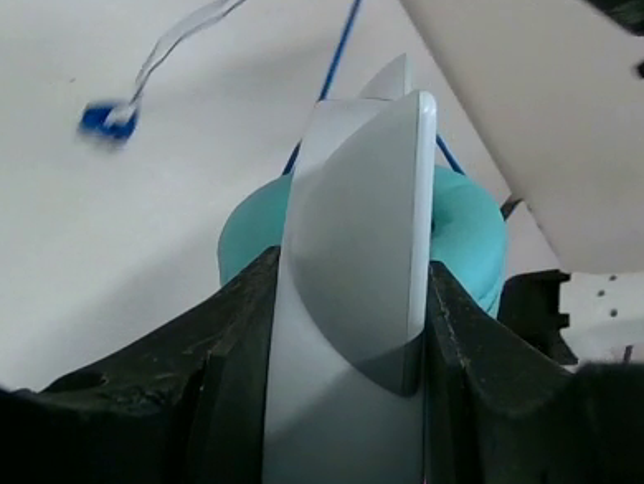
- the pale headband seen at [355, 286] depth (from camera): 0.12 meters
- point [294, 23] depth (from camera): 0.68 meters
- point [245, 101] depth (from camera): 0.60 meters
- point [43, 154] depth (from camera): 0.46 meters
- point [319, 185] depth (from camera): 0.13 meters
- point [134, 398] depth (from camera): 0.07 meters
